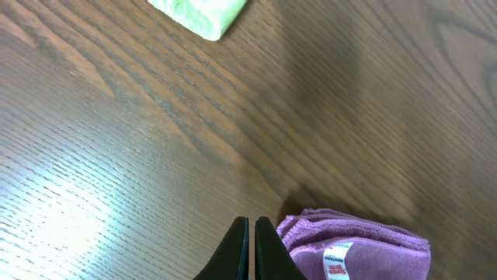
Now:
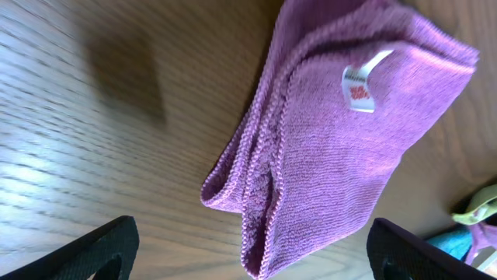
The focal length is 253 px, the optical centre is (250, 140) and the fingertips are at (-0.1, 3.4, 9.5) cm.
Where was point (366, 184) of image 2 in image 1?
out of view
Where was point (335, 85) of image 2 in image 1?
[317, 263]
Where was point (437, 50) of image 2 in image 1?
[393, 241]
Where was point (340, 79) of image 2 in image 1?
[321, 259]
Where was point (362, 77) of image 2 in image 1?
[339, 258]
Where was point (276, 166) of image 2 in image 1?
out of view
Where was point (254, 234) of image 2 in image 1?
out of view
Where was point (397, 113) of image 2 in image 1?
out of view
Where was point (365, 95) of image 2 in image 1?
[342, 271]
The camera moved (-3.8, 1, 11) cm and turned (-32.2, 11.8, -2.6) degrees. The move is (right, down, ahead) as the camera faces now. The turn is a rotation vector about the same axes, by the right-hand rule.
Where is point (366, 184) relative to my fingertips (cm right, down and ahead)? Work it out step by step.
Match in image 1: out of view, so can't triangulate
Estimated depth ≈ 19.3 cm
Right of the camera = (x - centre x) · depth / focal length = (366 - 250) · 19.3 / 253 = 8.8 cm
Down from the camera = (y - centre y) · depth / focal length = (184 - 140) · 19.3 / 253 = 3.4 cm
From the fingertips = (right, down, depth) - fingertips = (8.8, 3.4, 19.3) - (-0.1, 3.4, 9.5) = (8.9, 0.0, 9.8) cm
Would closing now pinch that exact spot? no
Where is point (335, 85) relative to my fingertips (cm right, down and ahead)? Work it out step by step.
Match in image 1: (317, 263)
Lens distortion: small
Corrected for the turn = (317, 263) rotated by (32.2, -11.8, 2.6) degrees = (257, 112)
Parallax in x = 257 - 335 = -78 px
Pixels from centre = 257 - 250 = 7 px
Depth = (focal length · move right - pixels from centre · move ahead) / parallax = (253 · (-3.8) - 7 · 11) / (-78) = (-961.4 - 77) / (-78) = -1038.4 / (-78) = 13.3 cm
Right of the camera = (x - centre x) · depth / focal length = (335 - 250) · 13.3 / 253 = 4.5 cm
Down from the camera = (y - centre y) · depth / focal length = (85 - 140) · 13.3 / 253 = -2.9 cm
From the fingertips = (right, down, depth) - fingertips = (4.5, -2.9, 13.3) - (-0.1, 3.4, 9.5) = (4.6, -6.3, 3.8) cm
Would closing now pinch that exact spot? no
